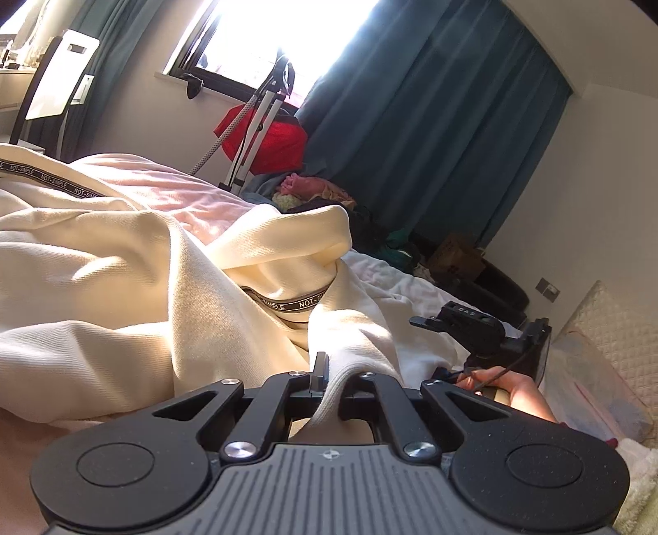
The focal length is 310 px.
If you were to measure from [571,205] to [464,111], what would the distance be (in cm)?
87.0

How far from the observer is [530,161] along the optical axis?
1673mm

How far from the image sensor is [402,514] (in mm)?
41

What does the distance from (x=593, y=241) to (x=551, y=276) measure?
1.115ft

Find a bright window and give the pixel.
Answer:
(287, 37)

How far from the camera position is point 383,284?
63.2 cm

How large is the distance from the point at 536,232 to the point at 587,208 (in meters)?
0.397

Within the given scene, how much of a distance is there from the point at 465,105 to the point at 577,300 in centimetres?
126.1

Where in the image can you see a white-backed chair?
(54, 82)

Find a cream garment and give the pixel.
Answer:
[123, 296]

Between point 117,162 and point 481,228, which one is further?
point 481,228

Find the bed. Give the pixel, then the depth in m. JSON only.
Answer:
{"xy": [415, 288], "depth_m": 0.722}

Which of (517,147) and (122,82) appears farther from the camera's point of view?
(517,147)

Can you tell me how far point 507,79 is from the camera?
4.517 ft

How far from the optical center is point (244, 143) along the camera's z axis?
0.993 metres

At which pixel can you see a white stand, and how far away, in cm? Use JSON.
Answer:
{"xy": [255, 136], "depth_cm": 105.3}

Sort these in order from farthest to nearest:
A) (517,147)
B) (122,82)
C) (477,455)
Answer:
(517,147) > (122,82) > (477,455)

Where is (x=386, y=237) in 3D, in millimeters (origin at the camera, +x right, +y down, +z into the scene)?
(255, -222, 1376)

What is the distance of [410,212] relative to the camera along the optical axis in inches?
67.75

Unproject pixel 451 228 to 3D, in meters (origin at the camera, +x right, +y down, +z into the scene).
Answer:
(0.780, -0.372, 1.849)

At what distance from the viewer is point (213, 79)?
50.44 inches

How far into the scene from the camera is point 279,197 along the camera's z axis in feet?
4.437
